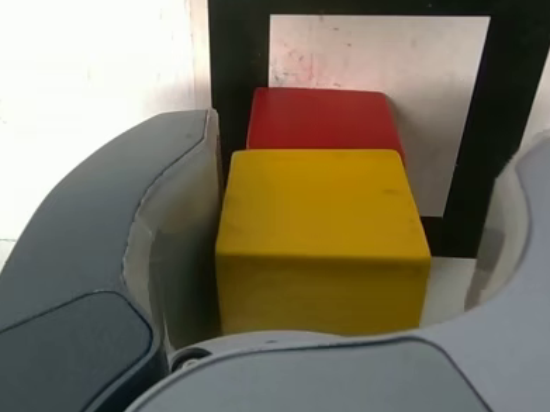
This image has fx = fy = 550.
What distance separates the red cube at [290, 117] from the yellow cube at [321, 242] in mm? Format: JSON
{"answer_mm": 57}
Tell me if the yellow cube at [321, 242] is wider than 77 mm. Format: JSON
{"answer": false}
depth of the yellow cube at [321, 242]
In mm, please. Format: JSON
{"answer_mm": 107}
